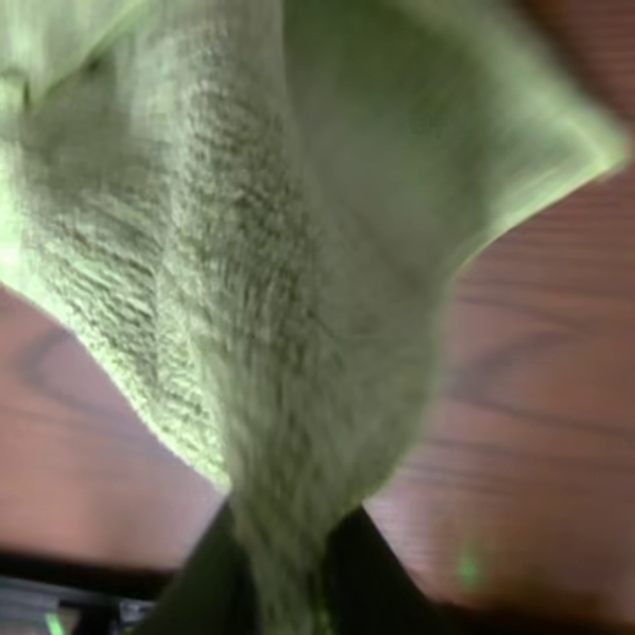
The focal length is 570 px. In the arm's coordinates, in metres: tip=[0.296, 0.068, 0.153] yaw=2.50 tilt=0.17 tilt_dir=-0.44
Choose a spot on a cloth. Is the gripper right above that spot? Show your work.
Cloth: at (99, 157)
Going straight down, the gripper lands at: (350, 224)
Offset right in the picture ≈ -0.093 m
Offset up in the picture ≈ 0.031 m
Picture right, in the arm's axes = (cos(yaw), sin(yaw)) = (cos(2.50), sin(2.50)) = (-0.801, 0.598)
Picture up, in the arm's axes = (-sin(yaw), cos(yaw)) = (-0.598, -0.801)
Move = offset right · picture right + offset up · picture up = -0.093 · (-0.801, 0.598) + 0.031 · (-0.598, -0.801) = (0.056, -0.080) m
New position = tip + move = (0.296, 0.068) + (0.056, -0.080) = (0.352, -0.012) m
Distance to move = √(0.056² + (-0.080)²) = 0.098 m
Lined up (within 0.02 m)? 0.098 ≥ 0.02, so no
